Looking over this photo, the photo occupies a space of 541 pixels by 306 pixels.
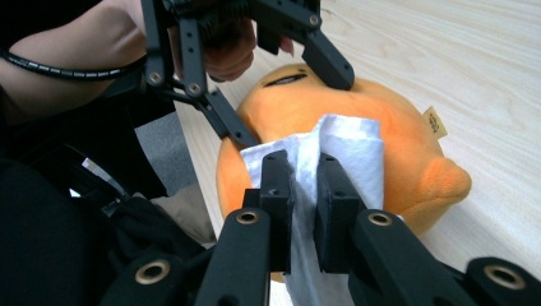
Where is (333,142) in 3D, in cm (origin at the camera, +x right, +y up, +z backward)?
(2.5, 0.4, -11.0)

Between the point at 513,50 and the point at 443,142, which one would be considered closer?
the point at 443,142

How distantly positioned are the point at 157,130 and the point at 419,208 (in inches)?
67.87

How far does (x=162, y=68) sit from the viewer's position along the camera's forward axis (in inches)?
5.93

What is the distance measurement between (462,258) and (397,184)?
76mm

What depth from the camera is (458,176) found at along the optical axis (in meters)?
0.126

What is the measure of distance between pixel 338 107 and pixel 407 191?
2.04 inches

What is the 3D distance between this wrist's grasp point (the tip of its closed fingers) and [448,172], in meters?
0.074

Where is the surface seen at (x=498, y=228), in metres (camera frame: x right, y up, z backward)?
(0.132, -0.044, -0.160)

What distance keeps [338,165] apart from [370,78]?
0.220 meters

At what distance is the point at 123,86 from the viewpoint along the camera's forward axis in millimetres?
401

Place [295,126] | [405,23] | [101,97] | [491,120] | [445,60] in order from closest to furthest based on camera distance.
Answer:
[295,126] → [491,120] → [445,60] → [405,23] → [101,97]

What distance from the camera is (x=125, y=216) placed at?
34.9 cm

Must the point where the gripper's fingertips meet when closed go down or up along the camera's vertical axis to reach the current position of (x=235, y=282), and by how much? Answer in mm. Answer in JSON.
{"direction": "down", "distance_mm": 16}

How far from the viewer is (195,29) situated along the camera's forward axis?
0.158 m

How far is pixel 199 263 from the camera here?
0.198ft

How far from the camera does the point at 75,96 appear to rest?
0.321m

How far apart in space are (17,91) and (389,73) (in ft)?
1.290

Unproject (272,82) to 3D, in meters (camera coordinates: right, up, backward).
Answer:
(0.001, 0.044, -0.171)

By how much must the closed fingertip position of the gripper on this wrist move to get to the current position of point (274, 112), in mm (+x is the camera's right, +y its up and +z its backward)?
(-6, 28, -38)

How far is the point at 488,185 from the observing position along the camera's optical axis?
176 millimetres

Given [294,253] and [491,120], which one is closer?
[294,253]

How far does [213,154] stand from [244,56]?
0.383 ft

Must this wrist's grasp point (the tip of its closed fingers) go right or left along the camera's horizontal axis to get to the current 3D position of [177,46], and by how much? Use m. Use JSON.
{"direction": "left", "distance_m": 0.067}

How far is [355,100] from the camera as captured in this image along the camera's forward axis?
14.2 centimetres

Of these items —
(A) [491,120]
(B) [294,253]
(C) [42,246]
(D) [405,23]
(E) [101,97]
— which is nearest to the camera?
(B) [294,253]

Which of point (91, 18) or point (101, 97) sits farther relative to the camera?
point (101, 97)
